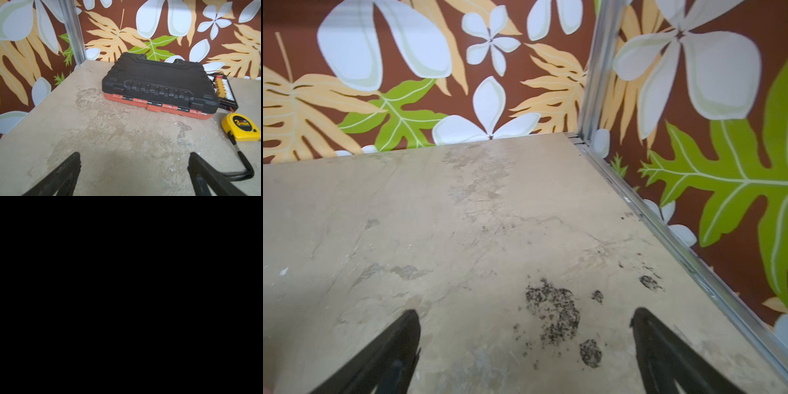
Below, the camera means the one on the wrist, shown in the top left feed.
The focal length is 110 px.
- gap fingertips the tool case at x=160, y=86: 178 millimetres
